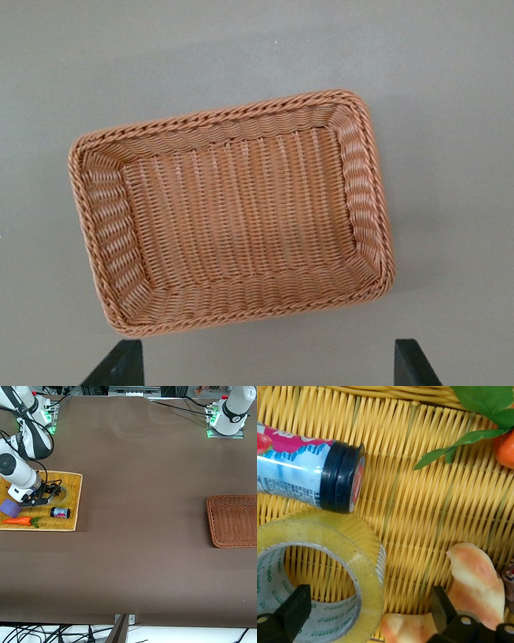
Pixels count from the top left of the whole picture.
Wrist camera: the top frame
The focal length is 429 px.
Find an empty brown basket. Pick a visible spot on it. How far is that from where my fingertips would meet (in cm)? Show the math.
Where the fingertips would meet: pixel (270, 349), depth ≈ 16.4 cm
Empty brown basket: pixel (365, 185), depth ≈ 49.0 cm
Ahead = object depth - fingertip depth = 49.0 - 16.4 = 32.6 cm
Right of the fingertips ≈ 8.9 cm
Down from the fingertips ≈ -6.6 cm
Straight-line distance = √(ahead² + right² + down²) = √(32.6² + 8.9² + (-6.6)²) = 34.4 cm
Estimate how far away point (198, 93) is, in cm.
53.0
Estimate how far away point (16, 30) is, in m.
0.524
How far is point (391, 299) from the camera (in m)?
0.556
